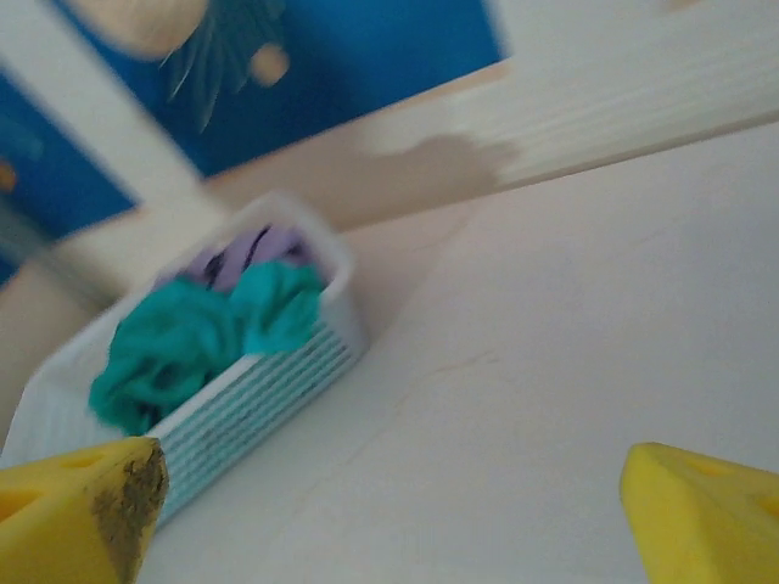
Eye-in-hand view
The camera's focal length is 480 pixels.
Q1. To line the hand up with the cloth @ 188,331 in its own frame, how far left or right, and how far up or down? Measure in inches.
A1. To center the cloth @ 188,331 on the tool axis, the gripper moves 6.8 inches left and 5.5 inches down.

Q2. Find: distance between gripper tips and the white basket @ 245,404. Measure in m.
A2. It's 0.317 metres.

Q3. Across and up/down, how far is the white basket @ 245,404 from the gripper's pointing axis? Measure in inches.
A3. It's 4.6 inches left and 7.1 inches down in the gripper's frame.

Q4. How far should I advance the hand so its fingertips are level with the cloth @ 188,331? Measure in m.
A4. 0.275 metres or so.

